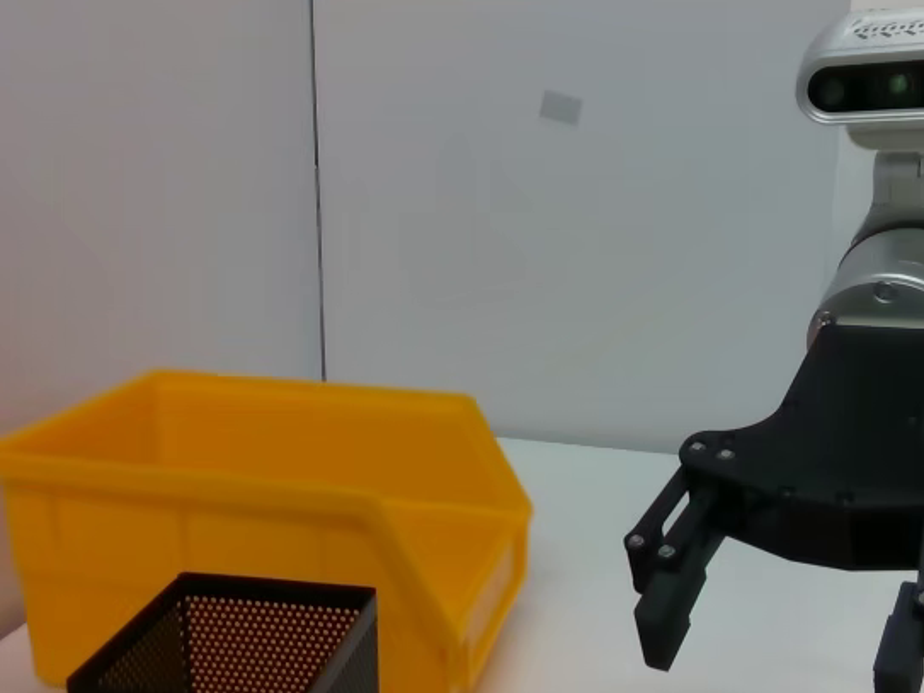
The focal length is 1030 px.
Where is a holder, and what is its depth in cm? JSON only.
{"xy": [223, 675], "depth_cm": 36.8}
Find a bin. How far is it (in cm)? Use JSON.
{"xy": [257, 486], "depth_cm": 41.4}
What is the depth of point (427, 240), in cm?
81.2
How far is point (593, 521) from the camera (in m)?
0.673
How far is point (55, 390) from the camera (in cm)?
55.9
